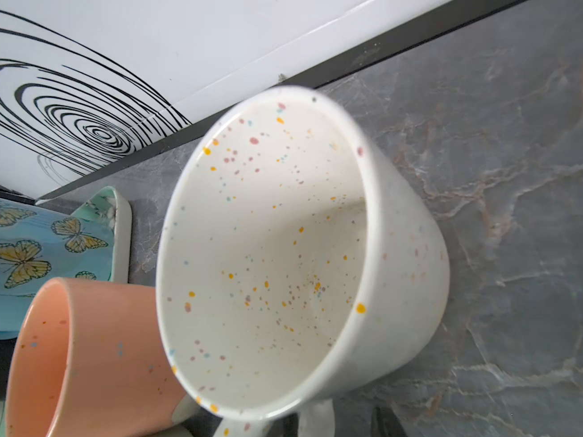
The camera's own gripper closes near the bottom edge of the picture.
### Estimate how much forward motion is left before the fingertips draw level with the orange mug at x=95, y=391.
38 mm

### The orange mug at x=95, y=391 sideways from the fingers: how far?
left 112 mm

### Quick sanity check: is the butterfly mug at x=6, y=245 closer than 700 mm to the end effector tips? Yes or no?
yes

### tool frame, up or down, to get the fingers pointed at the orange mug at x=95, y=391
down

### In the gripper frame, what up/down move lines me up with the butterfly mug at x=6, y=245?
down 25 mm

